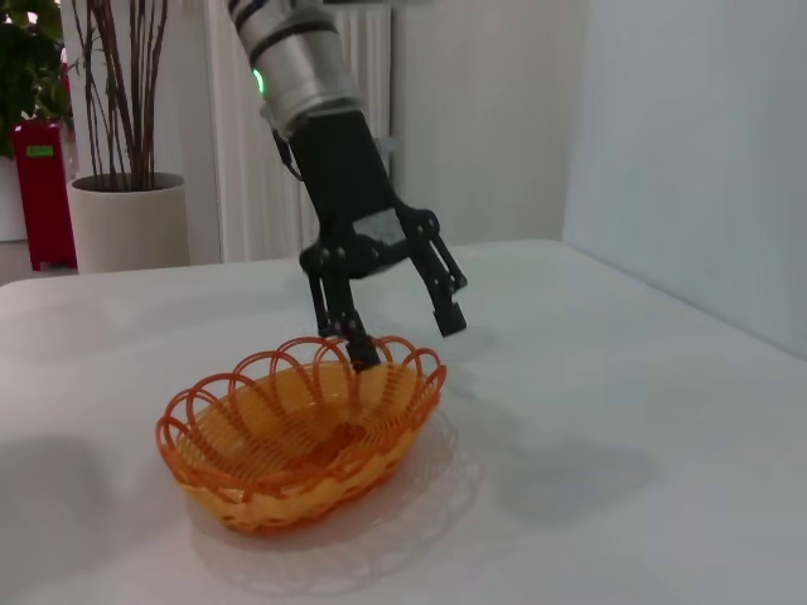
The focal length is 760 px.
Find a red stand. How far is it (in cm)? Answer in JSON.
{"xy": [39, 190], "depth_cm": 274.0}
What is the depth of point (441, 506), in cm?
39.3
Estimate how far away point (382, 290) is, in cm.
72.4
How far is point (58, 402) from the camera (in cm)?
49.6
